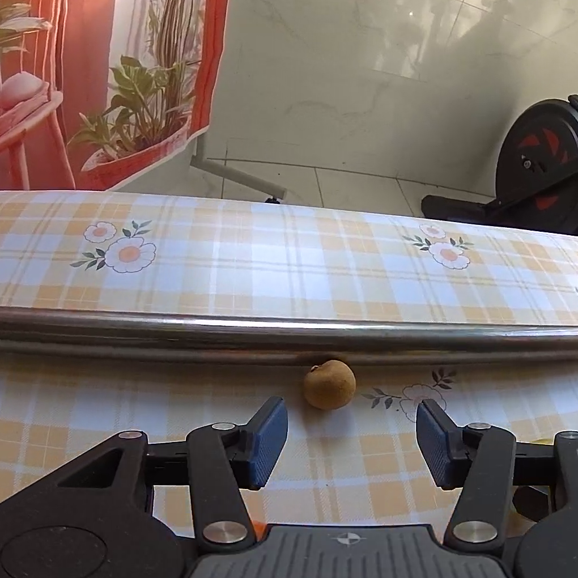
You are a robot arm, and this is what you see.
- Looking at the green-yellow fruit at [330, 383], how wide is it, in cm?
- 2.9 cm
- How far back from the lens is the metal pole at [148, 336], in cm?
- 21.1 cm
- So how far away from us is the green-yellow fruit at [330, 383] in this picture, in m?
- 0.224 m
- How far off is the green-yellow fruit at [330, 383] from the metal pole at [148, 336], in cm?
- 10.2 cm
